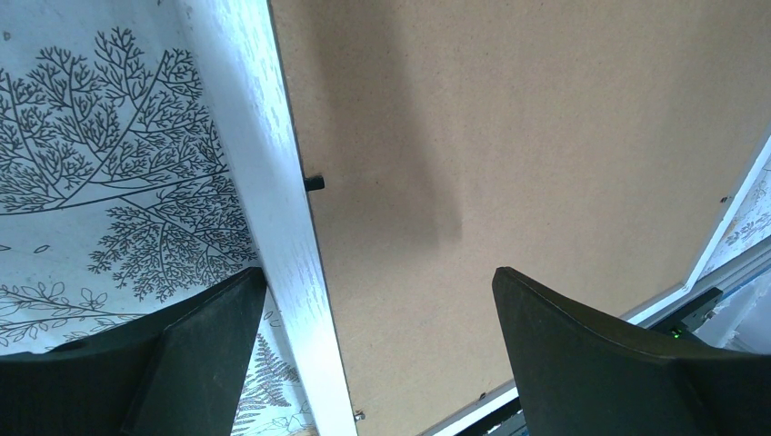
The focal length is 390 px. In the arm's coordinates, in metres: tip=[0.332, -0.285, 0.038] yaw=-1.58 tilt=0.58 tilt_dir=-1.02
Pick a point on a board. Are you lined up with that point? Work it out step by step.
Board: pixel (531, 132)
Where the gripper would land: (374, 263)
Error right in the image ≈ 0.070 m
Error up in the image ≈ 0.043 m
Image right, in the arm's axes = (cos(yaw), sin(yaw)) = (cos(-1.58), sin(-1.58)) = (-0.009, -1.000)
Image up, in the arm's axes = (-sin(yaw), cos(yaw)) = (1.000, -0.009)
Move = error right × image right + error up × image up = 0.070 × (-0.009, -1.000) + 0.043 × (1.000, -0.009) = (0.042, -0.070) m
New position = tip + move = (0.332, -0.285) + (0.042, -0.070) = (0.374, -0.355) m
Distance to move = √(0.042² + (-0.070)²) = 0.082 m
Lined up (within 0.02 m)? 0.082 ≥ 0.02, so no
